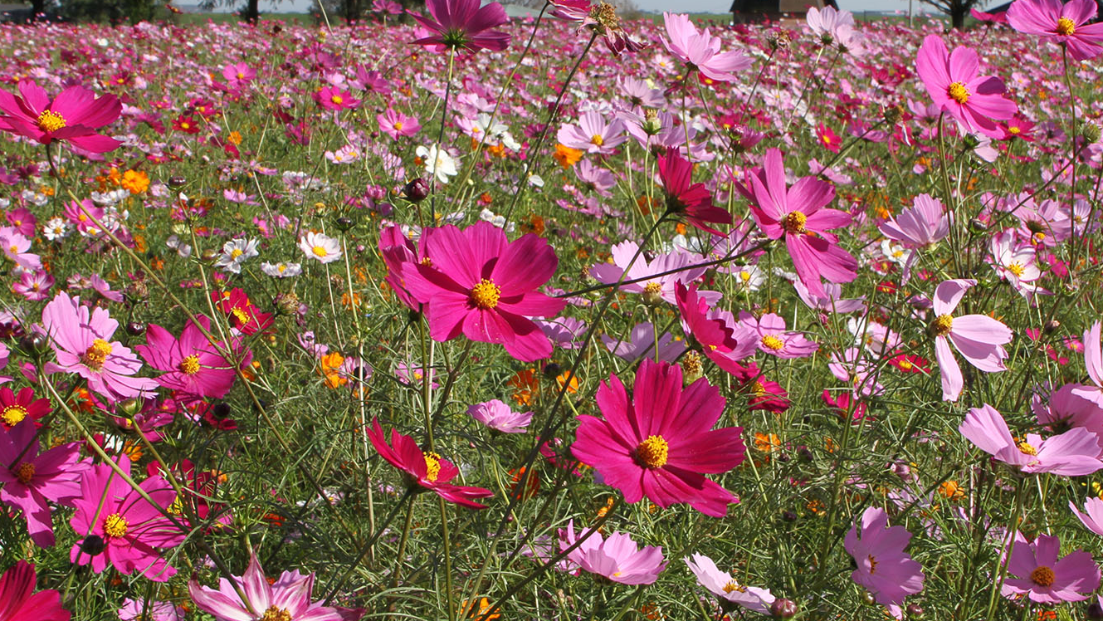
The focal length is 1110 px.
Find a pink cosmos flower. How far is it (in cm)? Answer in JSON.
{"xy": [660, 440], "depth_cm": 50.9}
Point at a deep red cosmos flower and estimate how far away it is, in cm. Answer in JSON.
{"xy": [52, 114], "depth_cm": 54.5}
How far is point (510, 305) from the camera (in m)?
0.510
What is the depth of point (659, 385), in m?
0.514
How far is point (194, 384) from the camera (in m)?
0.571
